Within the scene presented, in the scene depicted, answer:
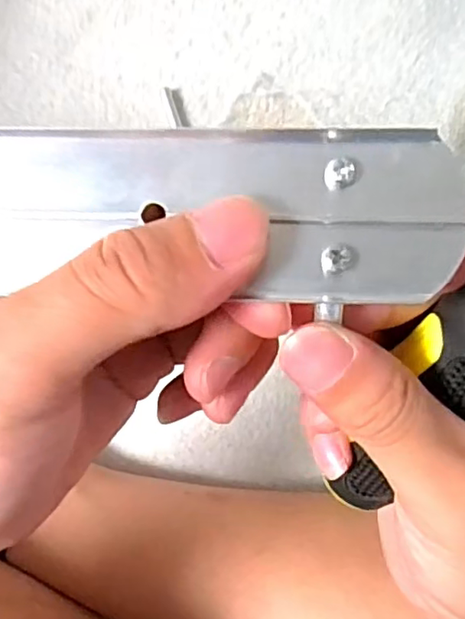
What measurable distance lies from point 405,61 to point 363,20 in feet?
0.10

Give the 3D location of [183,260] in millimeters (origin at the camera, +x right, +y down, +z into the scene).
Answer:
(-9, -8, 114)

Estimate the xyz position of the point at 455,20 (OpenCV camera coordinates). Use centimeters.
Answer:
(11.6, -14.8, 34.4)

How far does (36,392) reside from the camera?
4.24 inches

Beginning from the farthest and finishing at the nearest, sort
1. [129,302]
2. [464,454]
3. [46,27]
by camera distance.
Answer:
[46,27] → [464,454] → [129,302]

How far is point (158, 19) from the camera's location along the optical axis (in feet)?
1.08

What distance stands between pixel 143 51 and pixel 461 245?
25.2 centimetres

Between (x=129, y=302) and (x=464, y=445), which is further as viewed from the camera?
(x=464, y=445)

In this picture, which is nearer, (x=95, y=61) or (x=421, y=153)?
(x=421, y=153)

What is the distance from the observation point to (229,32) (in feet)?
1.10

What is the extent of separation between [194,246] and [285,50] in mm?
253

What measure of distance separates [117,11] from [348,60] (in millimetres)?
121

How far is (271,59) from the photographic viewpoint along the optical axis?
1.100 feet

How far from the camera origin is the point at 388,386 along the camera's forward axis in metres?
0.13

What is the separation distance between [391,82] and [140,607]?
297 millimetres

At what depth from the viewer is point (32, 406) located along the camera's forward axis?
0.11m

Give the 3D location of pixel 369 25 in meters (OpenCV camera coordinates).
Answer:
(0.070, -0.144, 0.341)

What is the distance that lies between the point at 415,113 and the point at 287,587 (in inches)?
9.87

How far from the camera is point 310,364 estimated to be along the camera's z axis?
12.9 centimetres

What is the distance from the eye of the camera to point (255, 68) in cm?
33.4

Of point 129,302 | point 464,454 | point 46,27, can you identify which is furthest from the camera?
point 46,27

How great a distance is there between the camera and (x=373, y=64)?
34.0 centimetres

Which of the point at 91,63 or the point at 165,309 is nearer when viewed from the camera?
the point at 165,309
